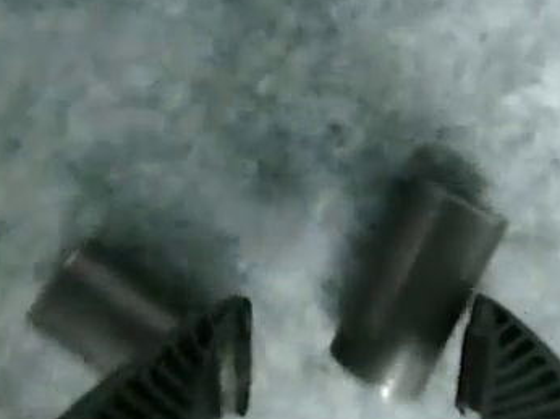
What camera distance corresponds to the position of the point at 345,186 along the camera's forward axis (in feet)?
0.426

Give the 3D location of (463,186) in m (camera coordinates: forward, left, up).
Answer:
(0.128, -0.033, 0.004)

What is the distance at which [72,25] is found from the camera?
0.423ft

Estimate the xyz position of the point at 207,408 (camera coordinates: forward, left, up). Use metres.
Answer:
(0.108, 0.010, -0.029)

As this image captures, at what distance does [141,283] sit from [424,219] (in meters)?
0.051

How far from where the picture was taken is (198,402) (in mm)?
104

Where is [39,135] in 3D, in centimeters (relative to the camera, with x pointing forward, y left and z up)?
(13.2, 4.3, 1.3)

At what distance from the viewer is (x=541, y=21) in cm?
12.4

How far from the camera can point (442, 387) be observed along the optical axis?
13.4 centimetres

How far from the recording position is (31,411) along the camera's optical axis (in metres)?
0.140

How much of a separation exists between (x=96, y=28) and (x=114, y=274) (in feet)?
0.141

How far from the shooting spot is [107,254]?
0.132m

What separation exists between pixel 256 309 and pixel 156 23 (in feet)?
0.178

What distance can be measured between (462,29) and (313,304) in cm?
5.6

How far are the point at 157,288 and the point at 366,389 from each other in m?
0.042

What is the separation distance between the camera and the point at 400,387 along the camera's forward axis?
0.123m

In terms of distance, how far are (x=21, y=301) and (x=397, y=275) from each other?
69 millimetres

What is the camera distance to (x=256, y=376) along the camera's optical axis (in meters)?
0.136
